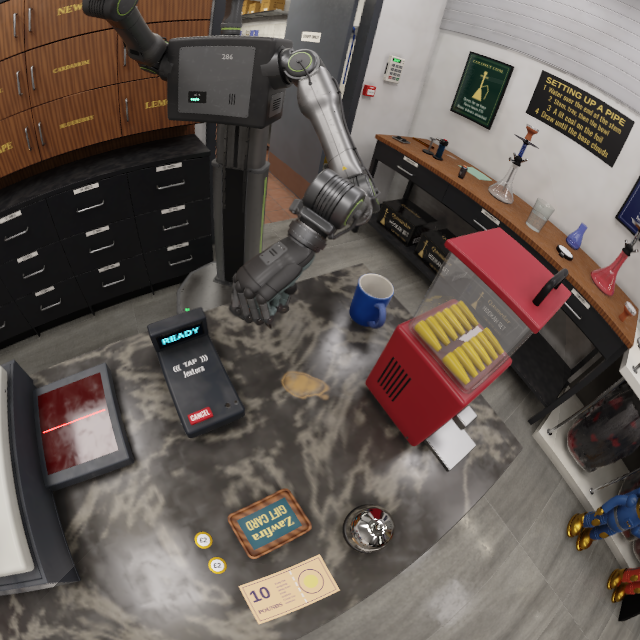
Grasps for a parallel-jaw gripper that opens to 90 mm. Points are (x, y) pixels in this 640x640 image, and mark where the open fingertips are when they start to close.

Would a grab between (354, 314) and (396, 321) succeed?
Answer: No

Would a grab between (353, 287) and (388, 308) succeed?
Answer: Yes

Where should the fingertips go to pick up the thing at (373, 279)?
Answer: [[353, 288], [389, 307]]

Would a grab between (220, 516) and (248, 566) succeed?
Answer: No

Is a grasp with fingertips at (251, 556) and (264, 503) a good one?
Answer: No

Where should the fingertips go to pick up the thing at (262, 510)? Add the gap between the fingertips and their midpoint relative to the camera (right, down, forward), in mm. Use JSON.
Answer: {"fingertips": [[255, 499], [278, 550]], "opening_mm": 90, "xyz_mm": [-81, 314, 404]}

